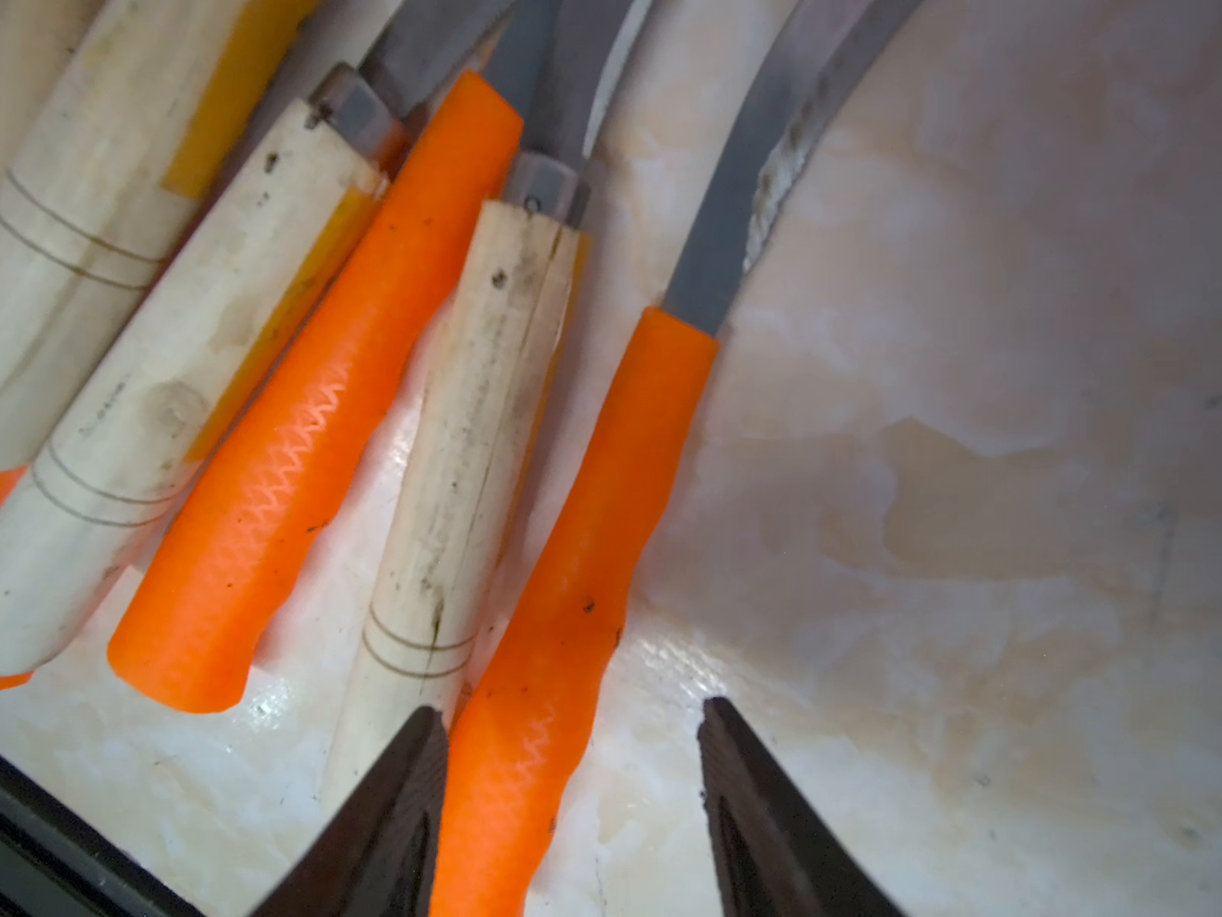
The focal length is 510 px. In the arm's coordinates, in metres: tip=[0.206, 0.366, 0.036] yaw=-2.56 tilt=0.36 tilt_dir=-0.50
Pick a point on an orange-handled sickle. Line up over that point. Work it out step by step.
Orange-handled sickle: at (595, 517)
Going straight down, the gripper lands at: (589, 693)
Error right in the image ≈ 0.001 m
Error up in the image ≈ 0.036 m
Image right, in the arm's axes = (cos(yaw), sin(yaw)) = (cos(-2.56), sin(-2.56)) = (-0.836, -0.549)
Image up, in the arm's axes = (-sin(yaw), cos(yaw)) = (0.549, -0.836)
Move = error right · image right + error up · image up = 0.001 · (-0.836, -0.549) + 0.036 · (0.549, -0.836) = (0.019, -0.031) m
Goal = tip + move = (0.206, 0.366) + (0.019, -0.031) = (0.225, 0.335) m
Distance to move = √(0.019² + (-0.031)²) = 0.036 m
Lined up already (within 0.02 m)? 0.036 ≥ 0.02, so no
